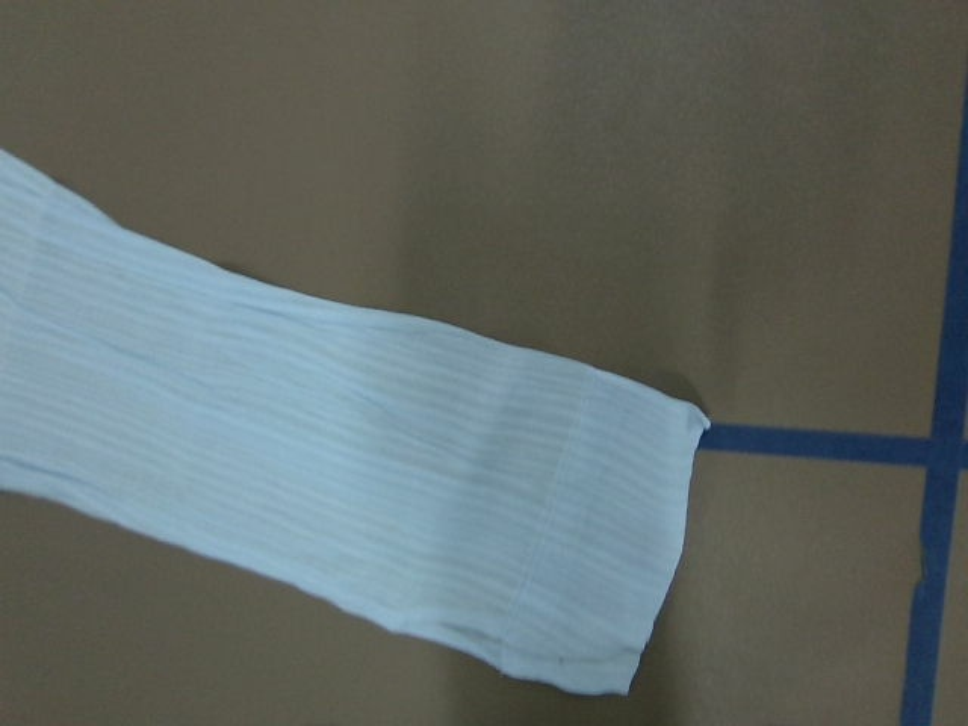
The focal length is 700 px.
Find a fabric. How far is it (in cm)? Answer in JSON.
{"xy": [478, 492], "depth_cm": 27.1}
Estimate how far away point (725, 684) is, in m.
0.260
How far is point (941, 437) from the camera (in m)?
0.235
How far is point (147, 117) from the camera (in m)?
0.290
